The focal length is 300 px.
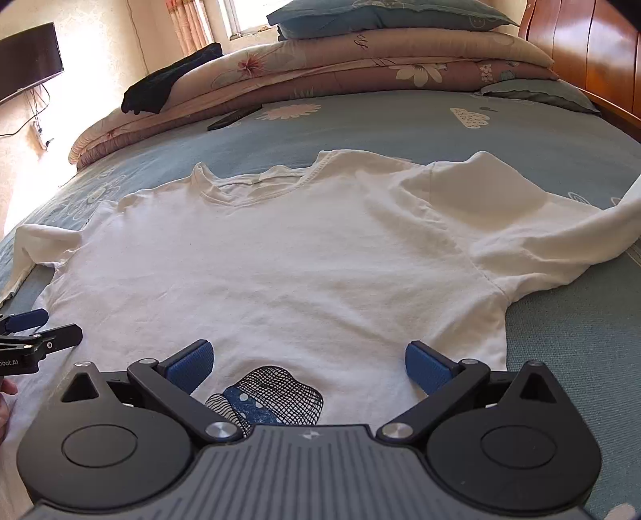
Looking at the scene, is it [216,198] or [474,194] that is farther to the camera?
[216,198]

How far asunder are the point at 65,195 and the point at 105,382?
930 millimetres

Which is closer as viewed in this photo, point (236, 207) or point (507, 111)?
point (236, 207)

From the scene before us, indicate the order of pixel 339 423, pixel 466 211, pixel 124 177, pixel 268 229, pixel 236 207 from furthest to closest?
pixel 124 177
pixel 236 207
pixel 268 229
pixel 466 211
pixel 339 423

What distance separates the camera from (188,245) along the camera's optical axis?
0.867 feet

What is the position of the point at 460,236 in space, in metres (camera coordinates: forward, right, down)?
(0.186, 0.103, -0.026)

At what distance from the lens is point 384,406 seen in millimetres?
124

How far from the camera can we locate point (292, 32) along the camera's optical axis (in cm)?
60.8

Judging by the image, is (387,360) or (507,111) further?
(507,111)

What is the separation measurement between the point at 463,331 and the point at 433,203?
0.395 ft

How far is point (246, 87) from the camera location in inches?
29.62

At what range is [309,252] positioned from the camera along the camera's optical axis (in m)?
0.218

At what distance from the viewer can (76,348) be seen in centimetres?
19.0

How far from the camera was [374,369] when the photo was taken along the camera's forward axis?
0.140 m

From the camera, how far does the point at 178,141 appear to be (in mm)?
654

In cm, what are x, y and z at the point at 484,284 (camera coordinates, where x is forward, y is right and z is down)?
(15.1, 9.9, 0.5)

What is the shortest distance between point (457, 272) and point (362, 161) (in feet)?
0.612

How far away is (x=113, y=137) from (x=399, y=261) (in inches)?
49.32

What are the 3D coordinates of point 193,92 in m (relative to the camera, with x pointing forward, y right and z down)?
(0.773, -0.377, -0.587)

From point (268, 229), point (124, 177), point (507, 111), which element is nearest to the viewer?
point (268, 229)

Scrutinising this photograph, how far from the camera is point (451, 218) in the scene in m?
0.202

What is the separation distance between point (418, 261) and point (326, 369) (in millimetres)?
92

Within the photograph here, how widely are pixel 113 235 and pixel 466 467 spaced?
413 mm
